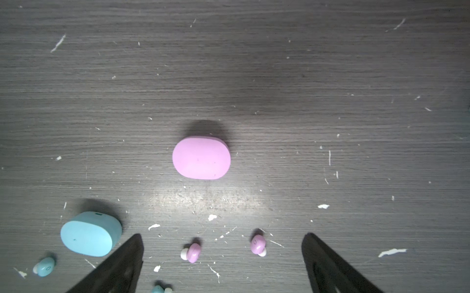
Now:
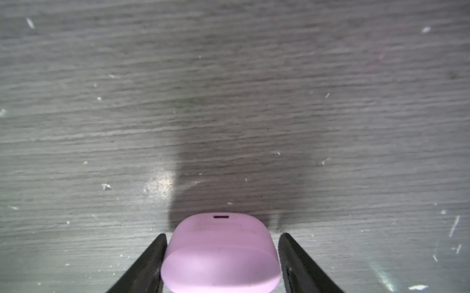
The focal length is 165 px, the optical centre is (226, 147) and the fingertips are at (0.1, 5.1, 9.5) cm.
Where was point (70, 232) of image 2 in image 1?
[123, 147]
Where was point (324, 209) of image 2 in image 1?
[259, 141]
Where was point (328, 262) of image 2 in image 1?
[265, 180]
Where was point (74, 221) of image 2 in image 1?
[127, 139]
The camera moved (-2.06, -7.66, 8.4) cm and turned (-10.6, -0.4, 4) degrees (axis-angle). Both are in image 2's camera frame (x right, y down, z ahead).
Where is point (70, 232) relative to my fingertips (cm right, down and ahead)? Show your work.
Same point in image 1: (123, 147)
Lens distortion: small
Without the rotation = (123, 147) rotated by (10.6, 0.4, -4) degrees = (122, 124)
Shift in y = 124 - 232 = -108 px
Pixels from centre = 124 - 147 = -23 px
Depth = (focal length * move down - pixels from centre * move ahead) / shift = (165 * (-7.66) - (-23) * 8.4) / (-108) = (-1263.9 - (-193.2)) / (-108) = -1070.7 / (-108) = 9.9 cm
Right of the camera: about -9.5 cm
Down from the camera: about 4.8 cm
Offset = (right, down, depth) - fingertips = (-9.5, 4.8, 9.9) - (0.1, 5.1, 9.5) = (-9.6, -0.3, 0.4) cm
Between the fingers? no
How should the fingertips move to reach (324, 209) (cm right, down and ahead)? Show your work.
Same point in image 1: (259, 141)
Lens distortion: small
Without the rotation = (259, 141) rotated by (10.6, 0.4, -4) degrees = (259, 107)
Shift in y = 107 - 209 = -102 px
Pixels from centre = 107 - 147 = -40 px
Depth = (focal length * move down - pixels from centre * move ahead) / shift = (165 * (-7.66) - (-40) * 8.4) / (-102) = (-1263.9 - (-336)) / (-102) = -927.9 / (-102) = 9.1 cm
Right of the camera: about 5.4 cm
Down from the camera: about 3.2 cm
Offset = (right, down, depth) - fingertips = (5.4, 3.2, 9.1) - (0.1, 5.1, 9.5) = (5.3, -1.9, -0.4) cm
Between the fingers? no
